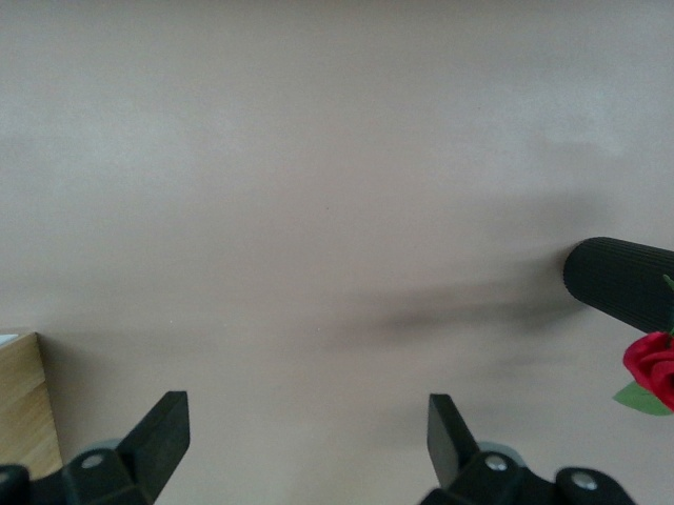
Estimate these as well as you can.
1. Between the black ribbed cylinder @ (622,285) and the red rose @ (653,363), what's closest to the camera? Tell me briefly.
The red rose, it seems.
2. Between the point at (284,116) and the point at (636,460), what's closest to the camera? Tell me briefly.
The point at (284,116), it seems.
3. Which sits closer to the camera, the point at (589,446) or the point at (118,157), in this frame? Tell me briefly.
Going with the point at (118,157).
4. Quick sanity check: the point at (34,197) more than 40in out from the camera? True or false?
false
